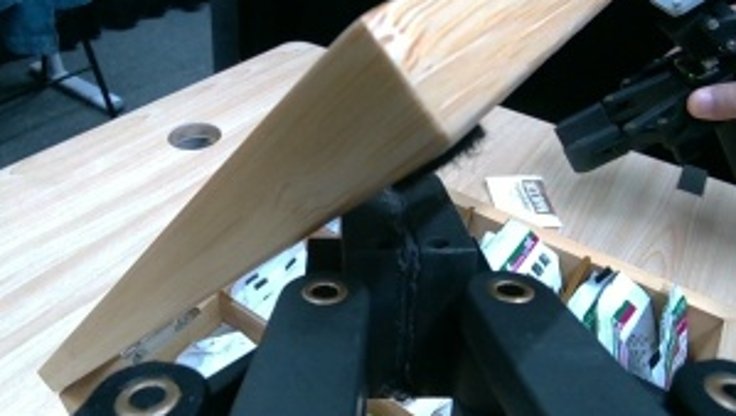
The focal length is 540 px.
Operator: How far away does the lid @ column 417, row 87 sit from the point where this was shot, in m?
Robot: 0.060 metres.
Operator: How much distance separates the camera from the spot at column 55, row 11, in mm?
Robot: 1328 millimetres.
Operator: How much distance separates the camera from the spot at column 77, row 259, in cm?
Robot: 36.8 centimetres.
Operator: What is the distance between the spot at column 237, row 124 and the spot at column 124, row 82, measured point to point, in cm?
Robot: 173.6 centimetres.
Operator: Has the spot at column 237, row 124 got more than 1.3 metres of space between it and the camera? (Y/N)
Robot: N.
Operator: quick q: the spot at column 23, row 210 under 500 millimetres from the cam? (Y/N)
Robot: Y.
